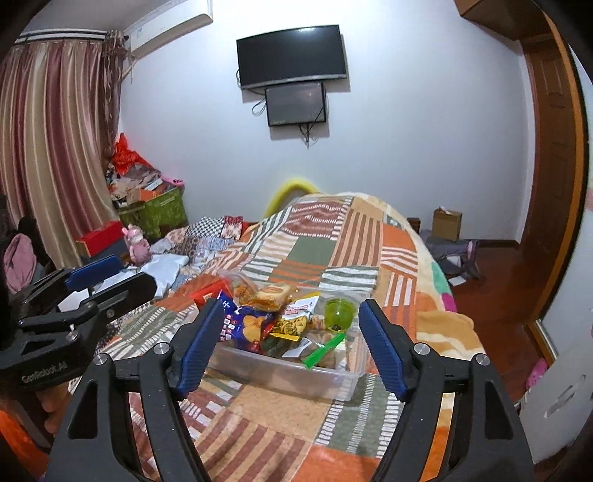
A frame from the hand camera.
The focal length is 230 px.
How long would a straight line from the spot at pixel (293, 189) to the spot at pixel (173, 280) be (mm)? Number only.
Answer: 1109
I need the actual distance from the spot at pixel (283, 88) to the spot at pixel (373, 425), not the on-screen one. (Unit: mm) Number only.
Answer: 1649
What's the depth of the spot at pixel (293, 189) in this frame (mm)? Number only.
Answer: 1639
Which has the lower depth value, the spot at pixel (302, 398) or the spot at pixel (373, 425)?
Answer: spot at pixel (373, 425)
